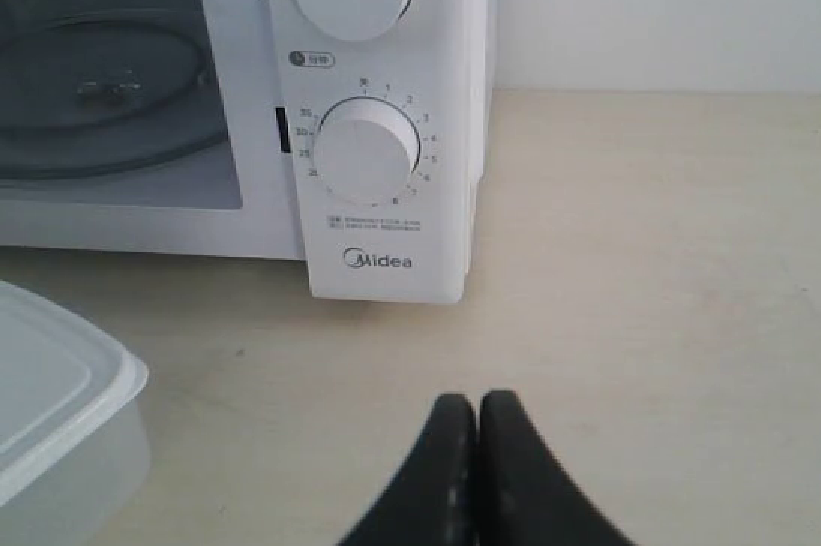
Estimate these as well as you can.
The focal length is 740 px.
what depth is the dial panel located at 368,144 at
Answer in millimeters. 325mm
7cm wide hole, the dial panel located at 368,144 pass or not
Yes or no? Yes
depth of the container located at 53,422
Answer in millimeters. 272mm
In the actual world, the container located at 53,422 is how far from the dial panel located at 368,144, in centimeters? 16.1cm
